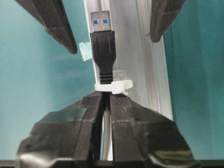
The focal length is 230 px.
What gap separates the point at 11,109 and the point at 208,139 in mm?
188

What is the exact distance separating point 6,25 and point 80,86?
0.084m

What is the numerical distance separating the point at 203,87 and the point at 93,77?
0.104 metres

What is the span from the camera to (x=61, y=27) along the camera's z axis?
10.9cm

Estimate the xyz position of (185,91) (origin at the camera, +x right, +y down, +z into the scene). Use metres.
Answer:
(0.071, 0.004, 0.214)

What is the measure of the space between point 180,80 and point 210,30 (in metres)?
0.053

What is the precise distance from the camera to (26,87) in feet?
0.678

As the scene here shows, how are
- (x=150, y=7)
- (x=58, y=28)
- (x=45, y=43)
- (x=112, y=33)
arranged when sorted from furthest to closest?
(x=45, y=43) → (x=150, y=7) → (x=112, y=33) → (x=58, y=28)

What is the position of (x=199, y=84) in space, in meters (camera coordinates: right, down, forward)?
(0.083, -0.002, 0.214)

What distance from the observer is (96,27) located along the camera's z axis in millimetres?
149

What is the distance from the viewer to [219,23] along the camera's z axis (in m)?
0.210

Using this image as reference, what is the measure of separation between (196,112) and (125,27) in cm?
10.6

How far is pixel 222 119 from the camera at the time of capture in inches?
8.57

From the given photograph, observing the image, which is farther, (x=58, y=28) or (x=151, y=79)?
(x=151, y=79)

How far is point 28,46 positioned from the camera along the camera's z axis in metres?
0.204

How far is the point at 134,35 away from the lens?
0.181 m

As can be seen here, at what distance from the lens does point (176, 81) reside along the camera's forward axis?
213mm

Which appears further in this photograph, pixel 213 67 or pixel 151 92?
pixel 213 67

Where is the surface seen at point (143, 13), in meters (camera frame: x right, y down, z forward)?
(0.026, -0.058, 0.179)

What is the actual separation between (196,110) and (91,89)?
0.332ft

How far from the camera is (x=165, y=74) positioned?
0.186 meters

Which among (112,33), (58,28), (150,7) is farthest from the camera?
(150,7)

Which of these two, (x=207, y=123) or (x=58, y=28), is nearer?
(x=58, y=28)
